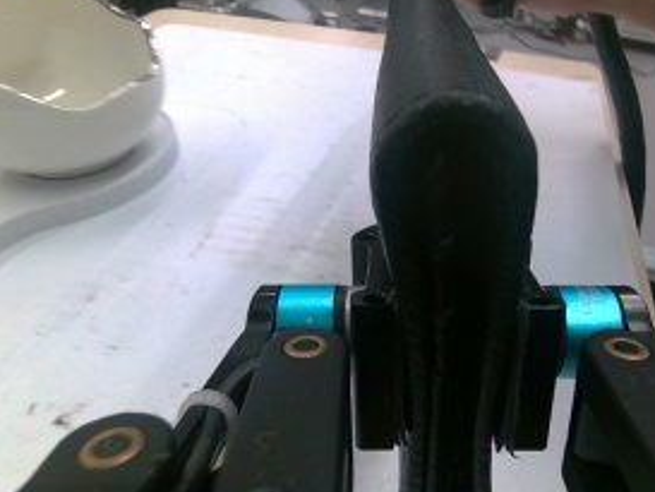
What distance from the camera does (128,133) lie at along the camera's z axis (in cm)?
34.9

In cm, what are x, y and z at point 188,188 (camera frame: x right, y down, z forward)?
(-9.5, -4.0, 38.0)

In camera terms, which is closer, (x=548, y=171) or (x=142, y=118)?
(x=142, y=118)

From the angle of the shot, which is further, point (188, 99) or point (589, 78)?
point (589, 78)

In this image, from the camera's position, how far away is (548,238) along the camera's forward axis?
0.328 metres

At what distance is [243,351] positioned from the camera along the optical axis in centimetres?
8.4

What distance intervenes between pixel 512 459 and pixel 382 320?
0.552ft

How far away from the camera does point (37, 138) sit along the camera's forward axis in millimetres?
320

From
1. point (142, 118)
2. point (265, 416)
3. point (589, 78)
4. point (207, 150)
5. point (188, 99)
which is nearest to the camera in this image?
point (265, 416)

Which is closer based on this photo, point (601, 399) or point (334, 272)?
point (601, 399)

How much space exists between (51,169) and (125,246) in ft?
0.222

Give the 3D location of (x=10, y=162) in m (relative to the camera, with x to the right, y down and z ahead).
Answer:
(-0.185, -0.049, 0.333)

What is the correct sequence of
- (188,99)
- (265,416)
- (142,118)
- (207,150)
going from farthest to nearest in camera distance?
(188,99), (207,150), (142,118), (265,416)

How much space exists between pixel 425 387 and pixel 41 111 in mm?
302

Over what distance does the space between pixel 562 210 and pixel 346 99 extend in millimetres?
232

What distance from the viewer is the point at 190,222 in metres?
0.348

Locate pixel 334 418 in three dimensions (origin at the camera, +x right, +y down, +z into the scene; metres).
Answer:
(0.001, 0.020, 0.061)

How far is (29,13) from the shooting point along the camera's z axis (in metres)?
0.370

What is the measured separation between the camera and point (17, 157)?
33.0cm

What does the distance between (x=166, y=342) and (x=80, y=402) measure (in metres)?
0.045

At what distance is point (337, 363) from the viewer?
2.86 inches

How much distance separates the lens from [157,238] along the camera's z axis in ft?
1.102

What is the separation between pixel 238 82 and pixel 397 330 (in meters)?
0.485
